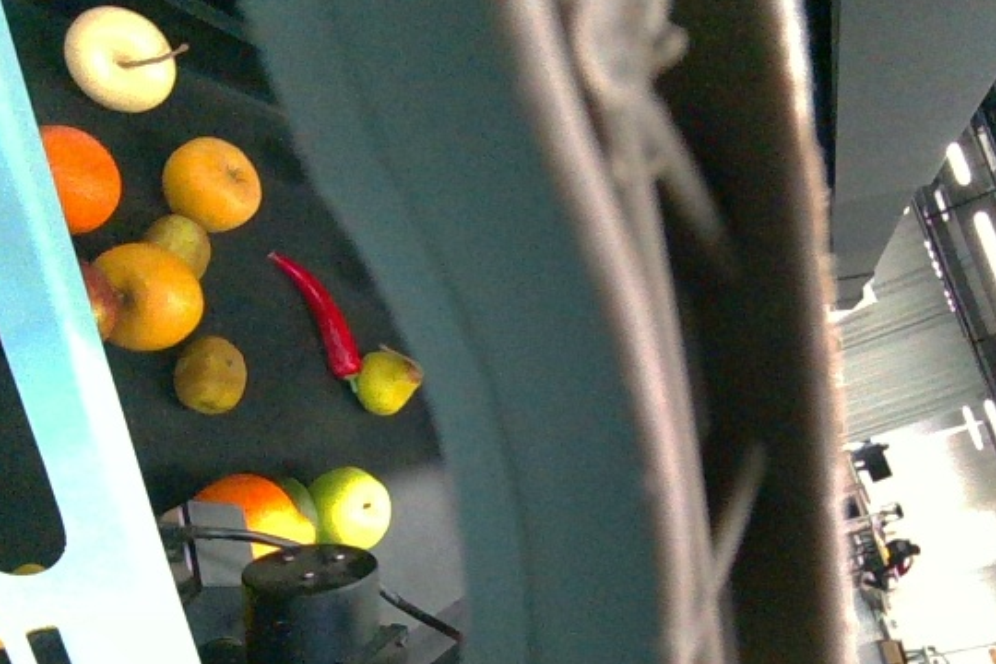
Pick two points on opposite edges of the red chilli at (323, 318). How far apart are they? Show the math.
Physical span ≈ 13.1 cm
Edge pixels: (291, 260), (354, 375)
Span in pixels = √((354 − 291)² + (375 − 260)²) = 131 px
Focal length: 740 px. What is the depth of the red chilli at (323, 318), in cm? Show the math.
Depth = focal length × physical span / span in pixels = 740 × 13.1 / 131 = 74.0 cm
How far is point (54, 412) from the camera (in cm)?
19.4
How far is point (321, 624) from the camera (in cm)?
29.7
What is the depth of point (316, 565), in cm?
31.7
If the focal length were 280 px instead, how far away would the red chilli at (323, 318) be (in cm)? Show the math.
Depth = focal length × physical span / span in pixels = 280 × 13.1 / 131 = 28.0 cm
